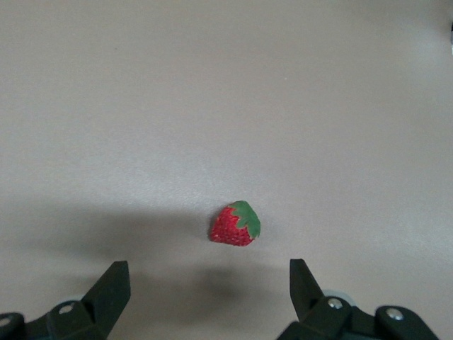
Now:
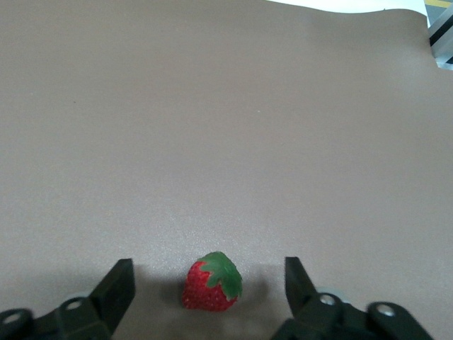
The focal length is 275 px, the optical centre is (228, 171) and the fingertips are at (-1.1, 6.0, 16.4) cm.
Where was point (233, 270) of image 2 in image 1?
[255, 217]
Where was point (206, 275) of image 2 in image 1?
[235, 219]
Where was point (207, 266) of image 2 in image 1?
[236, 212]
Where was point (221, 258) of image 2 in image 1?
[247, 207]
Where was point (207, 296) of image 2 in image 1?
[235, 234]
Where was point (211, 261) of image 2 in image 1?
[239, 208]
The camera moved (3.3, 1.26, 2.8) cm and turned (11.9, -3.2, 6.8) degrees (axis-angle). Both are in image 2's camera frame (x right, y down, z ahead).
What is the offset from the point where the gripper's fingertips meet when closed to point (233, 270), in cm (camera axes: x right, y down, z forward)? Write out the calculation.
Same point in image 1: (255, 217)
Lens distortion: small
With the camera's turn undone = (255, 217) rotated by (-11.9, 3.2, -6.8) degrees = (282, 274)
Shift in x = 282 - 233 = 49 px
Pixels from centre = 282 - 228 = 54 px
Depth = (focal length * move right - pixels from centre * move ahead) / shift = (275 * 3.3 - 54 * 2.8) / 49 = (907.5 - 151.2) / 49 = 756.3 / 49 = 15.4 cm
Right of the camera = (x - centre x) * depth / focal length = (233 - 228) * 15.4 / 275 = 0.3 cm
Down from the camera = (y - centre y) * depth / focal length = (270 - 171) * 15.4 / 275 = 5.5 cm
Offset = (right, down, depth) - fingertips = (0.3, 5.5, 15.4) - (-1.1, 6.0, 16.4) = (1.4, -0.5, -1.0) cm
Would the fingertips close on that exact spot? yes
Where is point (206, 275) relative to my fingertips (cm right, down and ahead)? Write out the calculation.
Same point in image 1: (235, 219)
Lens distortion: small
With the camera's turn undone = (235, 219) rotated by (-11.9, 3.2, -6.8) degrees = (261, 279)
Shift in x = 261 - 206 = 55 px
Pixels from centre = 261 - 228 = 33 px
Depth = (focal length * move right - pixels from centre * move ahead) / shift = (275 * 3.3 - 33 * 2.8) / 55 = (907.5 - 92.4) / 55 = 815.1 / 55 = 14.8 cm
Right of the camera = (x - centre x) * depth / focal length = (206 - 228) * 14.8 / 275 = -1.2 cm
Down from the camera = (y - centre y) * depth / focal length = (275 - 171) * 14.8 / 275 = 5.6 cm
Offset = (right, down, depth) - fingertips = (-1.2, 5.6, 14.8) - (-1.1, 6.0, 16.4) = (-0.1, -0.4, -1.6) cm
Would the fingertips close on that exact spot? yes
